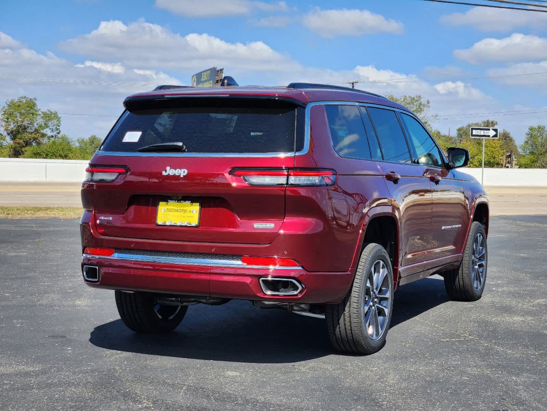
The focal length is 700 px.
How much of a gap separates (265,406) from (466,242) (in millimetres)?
3988

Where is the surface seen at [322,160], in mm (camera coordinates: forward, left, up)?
(4559, -321, 293)

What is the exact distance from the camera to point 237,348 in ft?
17.5

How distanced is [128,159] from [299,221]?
50.8 inches

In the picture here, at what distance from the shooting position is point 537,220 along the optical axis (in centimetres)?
1878

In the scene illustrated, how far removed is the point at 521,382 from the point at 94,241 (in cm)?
301

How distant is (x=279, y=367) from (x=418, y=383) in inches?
37.6

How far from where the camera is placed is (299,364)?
4.90m

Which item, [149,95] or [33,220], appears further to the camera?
[33,220]

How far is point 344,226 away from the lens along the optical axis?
464 centimetres

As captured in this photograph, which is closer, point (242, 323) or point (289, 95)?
point (289, 95)

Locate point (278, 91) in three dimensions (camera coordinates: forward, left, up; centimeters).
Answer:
(474, -4, 77)

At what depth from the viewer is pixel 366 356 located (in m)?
5.15

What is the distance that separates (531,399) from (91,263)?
298 centimetres

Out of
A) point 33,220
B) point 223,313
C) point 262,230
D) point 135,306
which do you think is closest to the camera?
point 262,230

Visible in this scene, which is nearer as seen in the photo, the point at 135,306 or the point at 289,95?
the point at 289,95

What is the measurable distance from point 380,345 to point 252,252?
1.47m

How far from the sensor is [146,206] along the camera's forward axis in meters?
4.74

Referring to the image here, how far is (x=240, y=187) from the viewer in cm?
443

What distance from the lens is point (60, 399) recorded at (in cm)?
404

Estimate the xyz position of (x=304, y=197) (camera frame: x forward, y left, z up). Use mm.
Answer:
(4402, -196, 53)

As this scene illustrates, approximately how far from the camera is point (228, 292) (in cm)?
445

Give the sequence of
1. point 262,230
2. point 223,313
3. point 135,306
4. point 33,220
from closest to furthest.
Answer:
point 262,230
point 135,306
point 223,313
point 33,220
